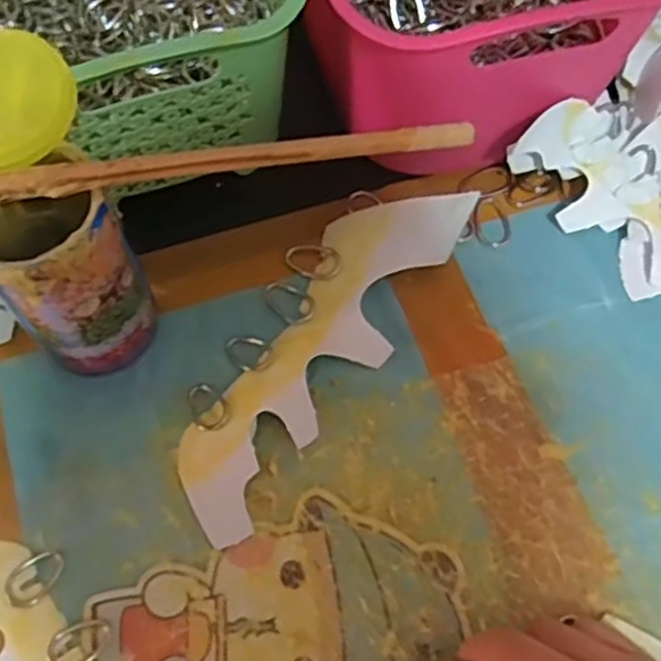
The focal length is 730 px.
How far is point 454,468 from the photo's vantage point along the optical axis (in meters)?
0.376

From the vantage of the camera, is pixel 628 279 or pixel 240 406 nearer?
pixel 240 406

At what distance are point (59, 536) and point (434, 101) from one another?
288 millimetres

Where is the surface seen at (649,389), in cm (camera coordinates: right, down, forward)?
(17.0, 3.2, 39.6)

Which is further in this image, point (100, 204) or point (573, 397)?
point (573, 397)

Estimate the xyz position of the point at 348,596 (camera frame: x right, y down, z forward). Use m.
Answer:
(0.009, 0.127, 0.349)

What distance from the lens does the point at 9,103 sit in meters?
0.300

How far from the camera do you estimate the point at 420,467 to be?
0.376 m

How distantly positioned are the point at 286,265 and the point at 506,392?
143 mm

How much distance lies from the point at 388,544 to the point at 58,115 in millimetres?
247

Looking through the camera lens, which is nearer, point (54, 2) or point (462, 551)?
point (462, 551)

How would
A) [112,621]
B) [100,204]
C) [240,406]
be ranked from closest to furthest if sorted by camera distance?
[100,204], [112,621], [240,406]

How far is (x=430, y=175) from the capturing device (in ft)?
1.477

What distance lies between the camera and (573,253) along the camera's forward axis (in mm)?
431

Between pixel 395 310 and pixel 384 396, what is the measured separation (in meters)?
0.052

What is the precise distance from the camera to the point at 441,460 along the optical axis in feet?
1.238

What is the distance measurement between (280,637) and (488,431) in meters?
0.145

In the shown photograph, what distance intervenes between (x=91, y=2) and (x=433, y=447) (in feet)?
1.102

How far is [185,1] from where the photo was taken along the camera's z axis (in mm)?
448

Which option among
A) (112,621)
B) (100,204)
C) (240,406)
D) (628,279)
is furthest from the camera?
(628,279)

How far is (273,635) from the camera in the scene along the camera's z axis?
13.44 inches

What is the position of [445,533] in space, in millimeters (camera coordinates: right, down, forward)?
(56, 100, 363)

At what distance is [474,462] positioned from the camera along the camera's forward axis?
37.7cm
